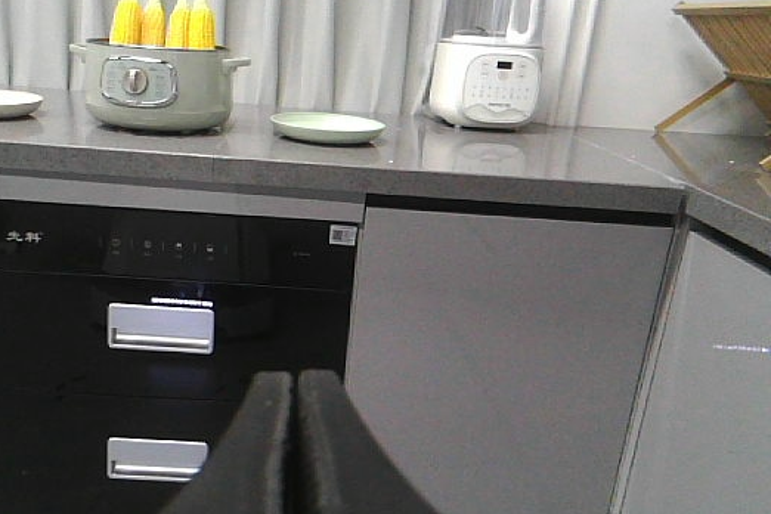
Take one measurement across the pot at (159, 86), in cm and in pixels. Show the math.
Actual span ≈ 24.5 cm
Edge pixels: (85, 81), (231, 92)
Apparent span = √((231 − 85)² + (92 − 81)²) = 146 px
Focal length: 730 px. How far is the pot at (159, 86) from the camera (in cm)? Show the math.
Distance from the camera = focal length × actual span ÷ apparent span = 730 × 24.5 ÷ 146 = 122.5 cm
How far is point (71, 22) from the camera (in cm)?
162.7
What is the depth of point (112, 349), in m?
1.158
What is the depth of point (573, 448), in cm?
119.4
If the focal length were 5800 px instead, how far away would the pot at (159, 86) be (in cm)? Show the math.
Distance from the camera = focal length × actual span ÷ apparent span = 5800 × 24.5 ÷ 146 = 973.3 cm
